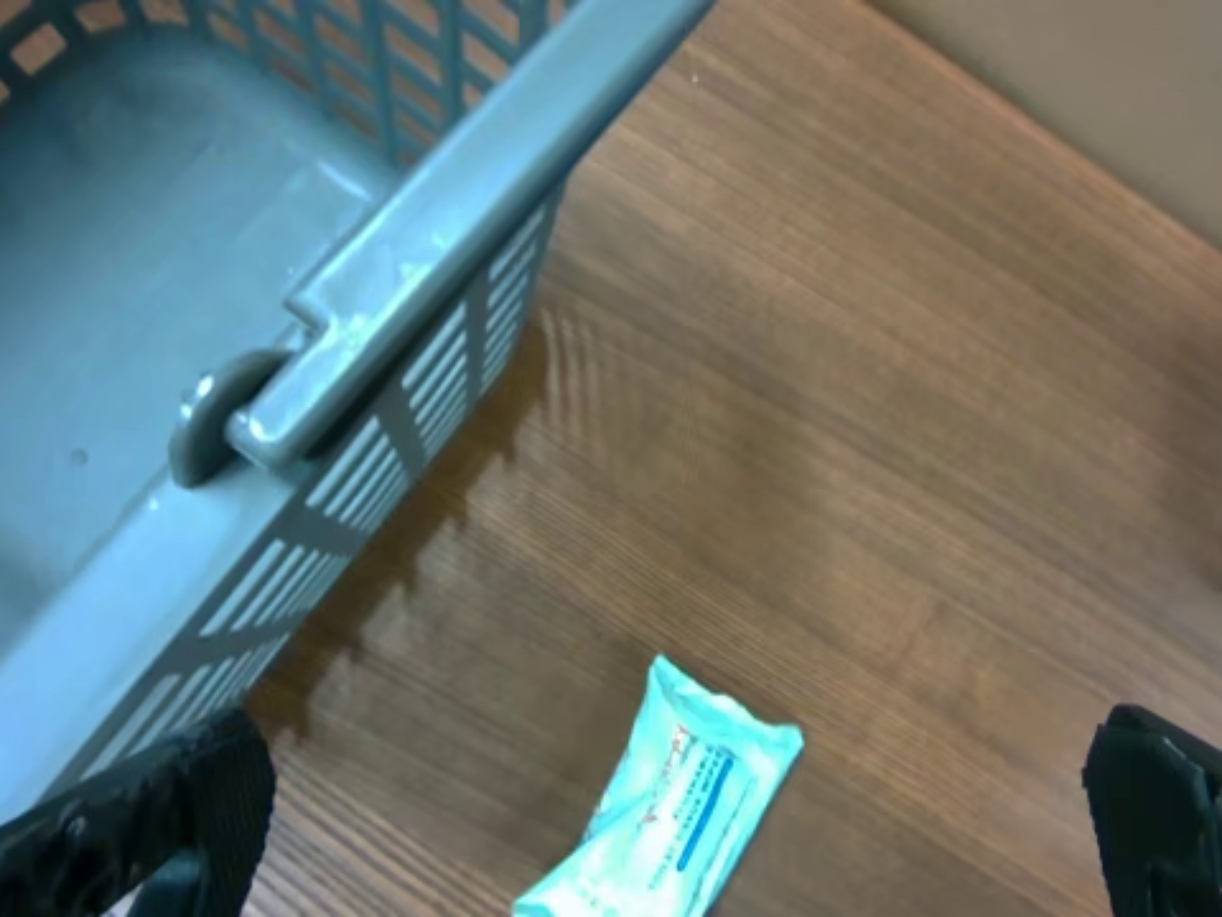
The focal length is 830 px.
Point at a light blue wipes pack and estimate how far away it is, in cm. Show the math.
Position in the image: (709, 760)
Edges: (605, 793), (731, 865)
Size in the image = sqrt((731 - 605)^2 + (865 - 793)^2) = 145 px
Real size: about 6.2 cm
Depth = focal length * real size / size in the image = 830 * 6.2 / 145 = 35.5 cm
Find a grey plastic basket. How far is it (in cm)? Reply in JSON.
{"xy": [141, 187], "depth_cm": 35.9}
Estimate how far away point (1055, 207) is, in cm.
48.1
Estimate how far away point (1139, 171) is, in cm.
48.8
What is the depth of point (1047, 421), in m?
0.451
